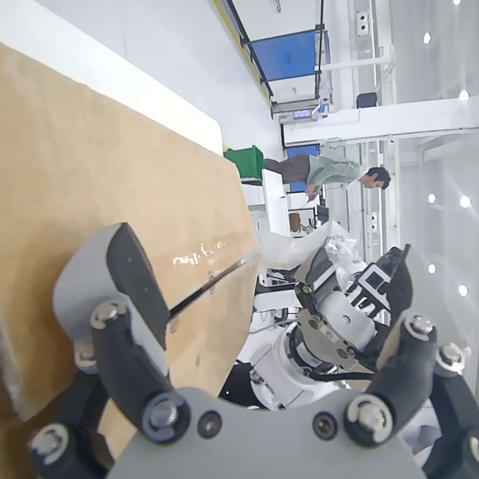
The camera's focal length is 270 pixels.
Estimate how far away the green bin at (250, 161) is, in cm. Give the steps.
Physical size ≈ 22.2 cm
Edges: (244, 149), (244, 178)
Apparent size = 178 − 149 = 29 px
Distance from the camera = focal length × physical size ÷ apparent size = 270 × 22.2 ÷ 29 = 206.7 cm
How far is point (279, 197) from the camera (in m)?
2.136
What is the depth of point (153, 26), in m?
1.617
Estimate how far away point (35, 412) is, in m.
0.082
